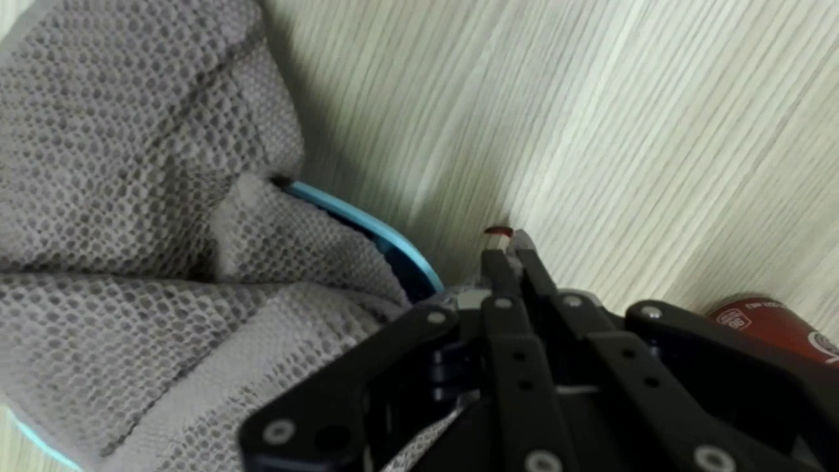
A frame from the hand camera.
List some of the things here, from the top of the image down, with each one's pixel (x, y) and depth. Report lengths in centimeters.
1. blue plate: [414, 273], 19.5 cm
2. red can: [767, 319], 22.4 cm

